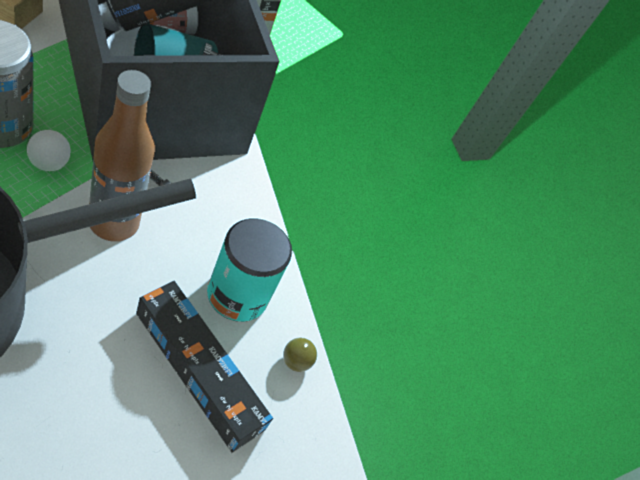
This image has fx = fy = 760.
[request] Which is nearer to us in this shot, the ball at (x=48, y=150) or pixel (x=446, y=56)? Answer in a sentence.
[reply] The ball at (x=48, y=150) is closest.
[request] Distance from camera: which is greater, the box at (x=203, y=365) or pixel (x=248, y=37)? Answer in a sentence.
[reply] Pixel (x=248, y=37) is the more distant one.
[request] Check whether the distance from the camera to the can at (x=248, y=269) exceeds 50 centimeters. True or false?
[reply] True
